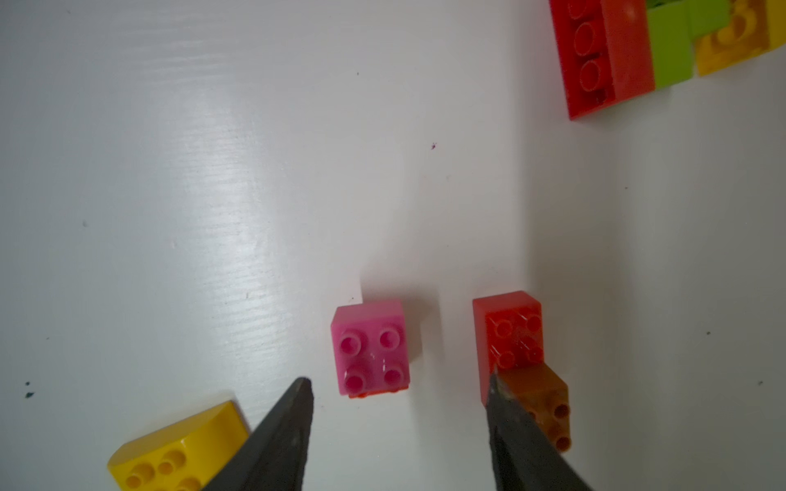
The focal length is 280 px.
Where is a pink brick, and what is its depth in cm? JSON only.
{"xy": [371, 346], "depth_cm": 11.9}
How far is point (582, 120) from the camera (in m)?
0.15
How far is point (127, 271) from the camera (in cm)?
13.5
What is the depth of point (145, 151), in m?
0.13
